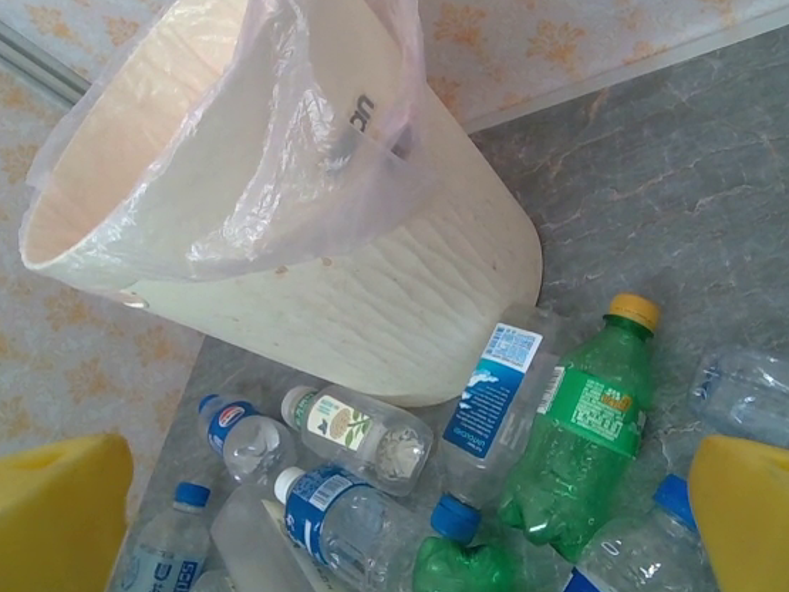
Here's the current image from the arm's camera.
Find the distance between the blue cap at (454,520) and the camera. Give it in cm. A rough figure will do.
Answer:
36 centimetres.
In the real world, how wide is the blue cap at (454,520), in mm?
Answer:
29 millimetres.
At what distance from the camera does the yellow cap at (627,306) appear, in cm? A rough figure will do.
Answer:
35 centimetres.
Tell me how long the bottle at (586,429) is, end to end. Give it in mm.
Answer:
159 millimetres.
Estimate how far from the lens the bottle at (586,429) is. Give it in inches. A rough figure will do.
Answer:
12 inches.
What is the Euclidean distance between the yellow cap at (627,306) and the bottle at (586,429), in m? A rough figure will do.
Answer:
0.08 metres.
